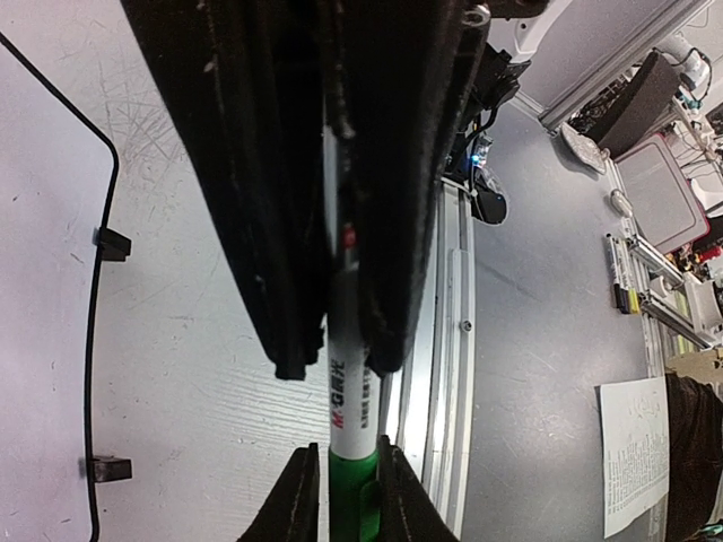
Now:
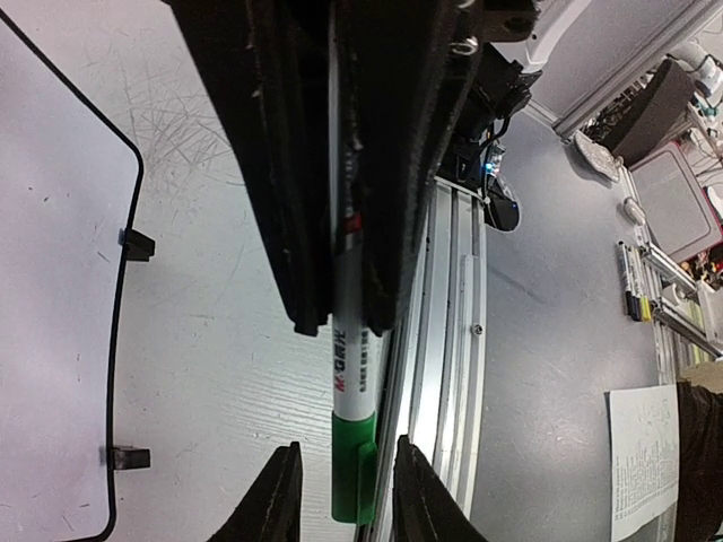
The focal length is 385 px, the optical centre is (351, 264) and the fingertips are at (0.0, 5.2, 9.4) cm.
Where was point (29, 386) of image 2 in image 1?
[1, 399]
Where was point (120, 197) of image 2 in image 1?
[94, 194]
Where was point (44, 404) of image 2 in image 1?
[18, 417]
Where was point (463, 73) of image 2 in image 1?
[473, 49]
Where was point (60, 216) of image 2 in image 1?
[30, 216]
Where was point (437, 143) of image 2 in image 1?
[446, 133]
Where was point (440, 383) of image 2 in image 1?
[429, 381]
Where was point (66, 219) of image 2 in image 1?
[36, 219]
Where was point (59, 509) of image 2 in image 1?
[39, 526]
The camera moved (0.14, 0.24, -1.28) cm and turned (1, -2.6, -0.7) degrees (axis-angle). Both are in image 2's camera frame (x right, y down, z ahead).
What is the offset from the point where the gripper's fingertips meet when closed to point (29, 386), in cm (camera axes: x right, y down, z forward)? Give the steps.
Match in image 1: (1, 399)
Lens distortion: too large to triangulate
Estimated depth ≈ 15.2 cm
Right of the camera ≈ -17.6 cm
Down from the camera ≈ 6.7 cm
From the fingertips = (right, down, depth) - fingertips = (-17.6, 6.7, 15.2) - (0.0, 5.2, 9.4) = (-17.6, 1.5, 5.8) cm
Would closing now pinch that exact spot? no
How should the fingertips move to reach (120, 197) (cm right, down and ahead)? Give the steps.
Match in image 1: (94, 194)
Lens distortion: too large to triangulate
Estimated depth ≈ 25.7 cm
Right of the camera ≈ -17.8 cm
Down from the camera ≈ -5.2 cm
From the fingertips = (right, down, depth) - fingertips = (-17.8, -5.2, 25.7) - (0.0, 5.2, 9.4) = (-17.8, -10.4, 16.3) cm
Would closing now pinch that exact spot? no
